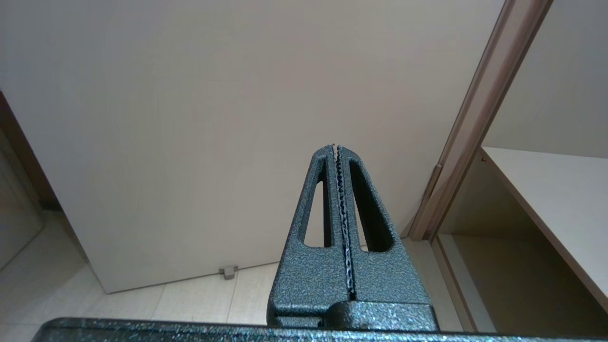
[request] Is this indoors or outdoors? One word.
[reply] Indoors
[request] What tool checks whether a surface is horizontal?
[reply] A spirit level
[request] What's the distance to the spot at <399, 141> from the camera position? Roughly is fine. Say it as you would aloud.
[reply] Seven hundred sixty-four millimetres
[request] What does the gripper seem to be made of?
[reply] Dark, speckled plastic
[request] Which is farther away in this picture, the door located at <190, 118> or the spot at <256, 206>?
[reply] The spot at <256, 206>
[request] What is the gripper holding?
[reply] The gripper isn't holding anything.
